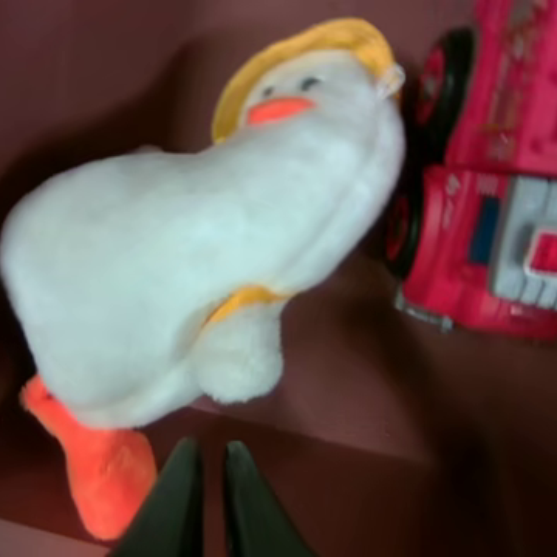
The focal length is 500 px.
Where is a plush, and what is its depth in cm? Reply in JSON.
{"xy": [166, 246], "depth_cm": 11.6}
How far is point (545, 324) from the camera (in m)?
0.131
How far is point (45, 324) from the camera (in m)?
0.127
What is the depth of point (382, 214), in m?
0.173
